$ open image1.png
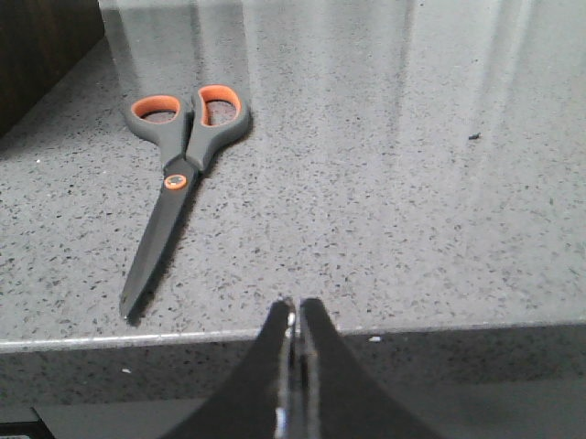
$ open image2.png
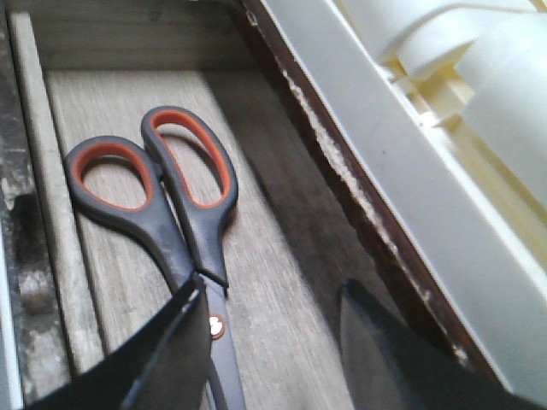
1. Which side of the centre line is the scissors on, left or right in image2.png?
Left.
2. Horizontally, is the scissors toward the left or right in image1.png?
Left.
